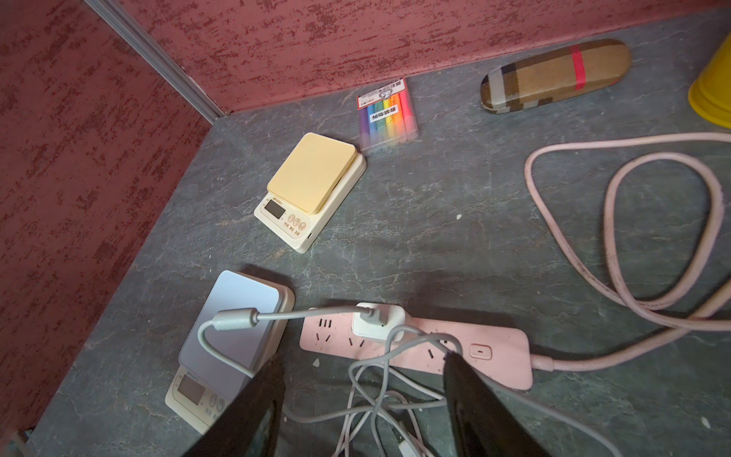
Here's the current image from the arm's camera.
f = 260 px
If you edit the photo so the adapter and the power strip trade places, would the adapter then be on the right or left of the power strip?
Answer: Right.
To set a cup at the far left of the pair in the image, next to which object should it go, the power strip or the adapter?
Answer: The adapter.
